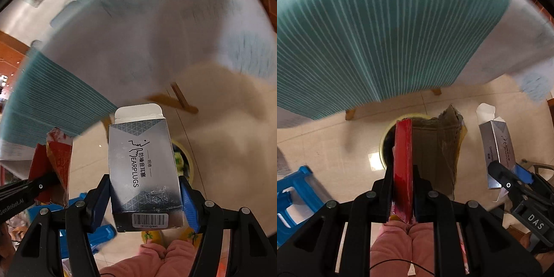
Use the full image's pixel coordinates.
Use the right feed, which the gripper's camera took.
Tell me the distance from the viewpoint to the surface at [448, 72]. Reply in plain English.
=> The surface at [448, 72] has a depth from the camera of 16.4 centimetres.
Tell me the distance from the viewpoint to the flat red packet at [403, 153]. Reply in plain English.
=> The flat red packet at [403, 153] has a depth from the camera of 10.1 centimetres.
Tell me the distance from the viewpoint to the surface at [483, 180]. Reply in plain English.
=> The surface at [483, 180] has a depth from the camera of 74.2 centimetres.
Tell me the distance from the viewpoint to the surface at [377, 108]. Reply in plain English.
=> The surface at [377, 108] has a depth from the camera of 70.6 centimetres.
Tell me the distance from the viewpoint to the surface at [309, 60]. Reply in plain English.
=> The surface at [309, 60] has a depth from the camera of 6.4 centimetres.
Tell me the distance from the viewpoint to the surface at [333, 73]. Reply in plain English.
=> The surface at [333, 73] has a depth from the camera of 9.6 centimetres.
